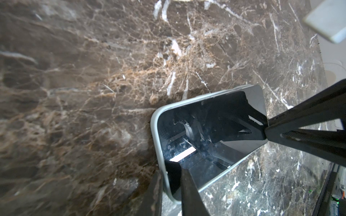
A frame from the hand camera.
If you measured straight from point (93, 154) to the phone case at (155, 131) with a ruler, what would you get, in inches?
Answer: About 1.7 in, straight-line.
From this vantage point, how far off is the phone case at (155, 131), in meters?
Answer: The phone case at (155, 131) sits about 0.090 m away.
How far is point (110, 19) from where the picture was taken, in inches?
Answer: I'd say 3.6 in.
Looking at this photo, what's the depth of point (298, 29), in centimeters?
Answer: I'd estimate 28.9 cm.
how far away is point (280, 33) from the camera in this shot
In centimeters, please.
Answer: Point (280, 33) sits about 23.7 cm away.
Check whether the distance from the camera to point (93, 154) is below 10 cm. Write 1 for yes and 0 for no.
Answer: 1
